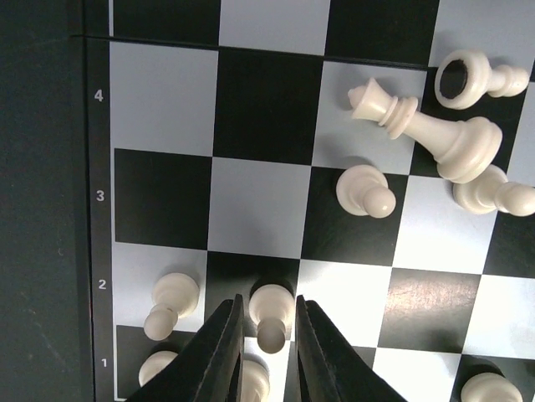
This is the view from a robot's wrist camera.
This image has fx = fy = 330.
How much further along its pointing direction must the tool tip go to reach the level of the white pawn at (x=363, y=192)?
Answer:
12 millimetres
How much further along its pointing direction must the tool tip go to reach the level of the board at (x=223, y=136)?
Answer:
29 millimetres
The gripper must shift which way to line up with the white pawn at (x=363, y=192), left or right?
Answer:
right
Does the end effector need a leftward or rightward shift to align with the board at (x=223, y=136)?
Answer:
left
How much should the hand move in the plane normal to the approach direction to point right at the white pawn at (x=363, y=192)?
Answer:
right by 25 millimetres, then up by 35 millimetres
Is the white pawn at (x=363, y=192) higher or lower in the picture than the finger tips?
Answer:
higher
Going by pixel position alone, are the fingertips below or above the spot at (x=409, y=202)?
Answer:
below
